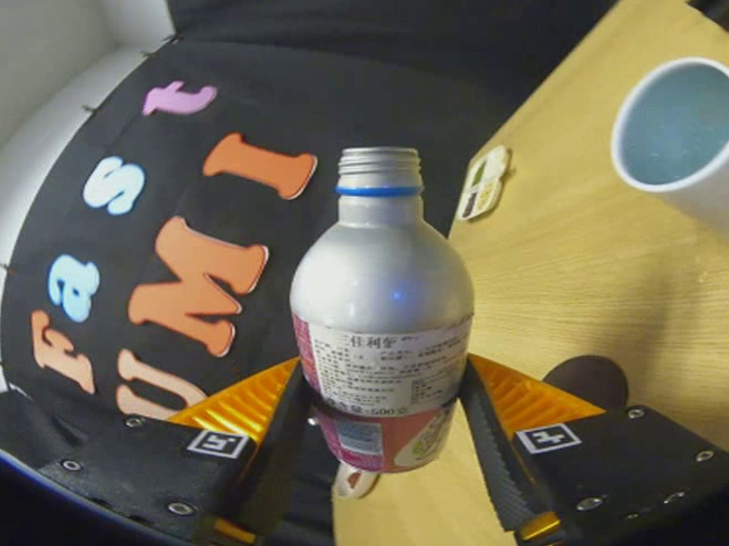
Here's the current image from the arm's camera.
100 millimetres of clearance, enough for the bottle seen at (381, 308)? yes
Which is the more distant of the bottle seen at (381, 308) and the desk seen at (628, 321)? desk
